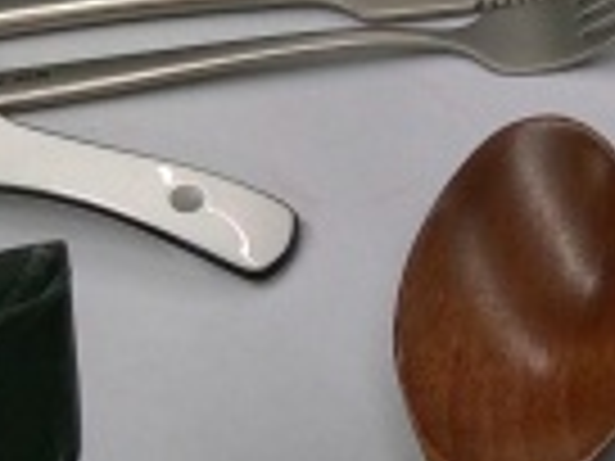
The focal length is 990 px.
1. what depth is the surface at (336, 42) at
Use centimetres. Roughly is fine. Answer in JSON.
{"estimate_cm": 21}
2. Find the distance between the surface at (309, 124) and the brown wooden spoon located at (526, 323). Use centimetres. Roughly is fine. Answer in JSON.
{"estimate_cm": 7}
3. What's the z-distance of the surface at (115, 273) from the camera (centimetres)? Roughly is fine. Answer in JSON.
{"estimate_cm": 19}
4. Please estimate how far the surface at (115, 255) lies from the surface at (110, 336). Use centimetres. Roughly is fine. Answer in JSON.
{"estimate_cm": 2}
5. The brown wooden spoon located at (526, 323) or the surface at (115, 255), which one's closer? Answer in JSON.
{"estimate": "brown wooden spoon located at (526, 323)"}
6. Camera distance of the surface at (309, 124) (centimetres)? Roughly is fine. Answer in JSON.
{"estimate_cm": 21}
